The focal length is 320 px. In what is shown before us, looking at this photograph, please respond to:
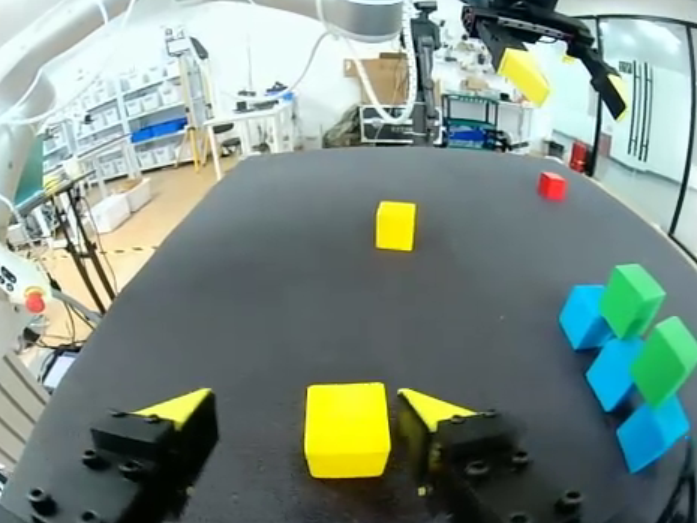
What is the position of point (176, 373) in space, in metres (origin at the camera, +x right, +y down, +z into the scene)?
(-0.096, 0.063, 0.152)

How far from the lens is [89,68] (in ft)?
9.302

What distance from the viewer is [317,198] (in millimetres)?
362

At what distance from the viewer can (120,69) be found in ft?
9.667

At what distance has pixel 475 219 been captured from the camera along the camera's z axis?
1.016 ft

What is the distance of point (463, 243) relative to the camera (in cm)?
26.9

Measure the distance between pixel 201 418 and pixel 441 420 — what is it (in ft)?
0.243

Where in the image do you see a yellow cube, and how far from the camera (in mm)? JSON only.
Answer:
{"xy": [348, 429], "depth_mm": 98}

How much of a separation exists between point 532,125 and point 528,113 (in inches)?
10.25

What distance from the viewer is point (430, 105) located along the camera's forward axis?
2.195 metres

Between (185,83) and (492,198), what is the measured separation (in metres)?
4.206

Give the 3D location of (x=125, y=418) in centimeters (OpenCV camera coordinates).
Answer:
(-5.9, 4.2, 6.2)

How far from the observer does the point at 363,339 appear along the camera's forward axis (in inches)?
6.95

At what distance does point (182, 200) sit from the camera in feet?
8.656

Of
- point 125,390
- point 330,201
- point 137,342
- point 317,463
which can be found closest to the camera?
point 317,463

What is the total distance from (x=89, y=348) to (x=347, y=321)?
0.606 ft

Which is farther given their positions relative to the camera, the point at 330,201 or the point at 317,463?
the point at 330,201

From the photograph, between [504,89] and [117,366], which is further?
[504,89]
